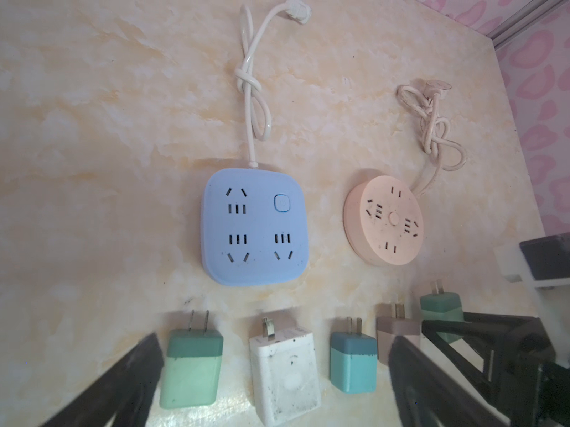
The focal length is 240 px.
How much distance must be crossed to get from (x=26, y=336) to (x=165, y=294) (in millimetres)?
89

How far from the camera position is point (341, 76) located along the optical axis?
342 millimetres

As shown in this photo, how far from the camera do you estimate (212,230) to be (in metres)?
0.195

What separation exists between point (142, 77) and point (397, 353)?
28.1cm

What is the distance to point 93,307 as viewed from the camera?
174mm

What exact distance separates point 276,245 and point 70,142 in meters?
0.190

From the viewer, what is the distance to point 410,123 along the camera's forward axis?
0.388 m

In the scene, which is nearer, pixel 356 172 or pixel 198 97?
pixel 198 97

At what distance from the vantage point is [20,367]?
151mm

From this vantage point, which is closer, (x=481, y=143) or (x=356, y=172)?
(x=356, y=172)

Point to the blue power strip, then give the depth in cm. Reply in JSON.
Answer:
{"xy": [254, 228], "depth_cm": 21.0}

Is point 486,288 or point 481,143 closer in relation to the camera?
point 486,288

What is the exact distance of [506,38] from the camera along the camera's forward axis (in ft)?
1.970

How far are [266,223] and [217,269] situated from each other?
5.7cm

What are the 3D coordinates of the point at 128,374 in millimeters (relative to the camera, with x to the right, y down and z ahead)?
(-49, 47, 72)

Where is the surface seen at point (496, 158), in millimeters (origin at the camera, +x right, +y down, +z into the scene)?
(404, -98, 482)

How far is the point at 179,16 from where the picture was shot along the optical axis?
252 mm

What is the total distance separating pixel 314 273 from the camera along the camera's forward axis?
26.3 cm
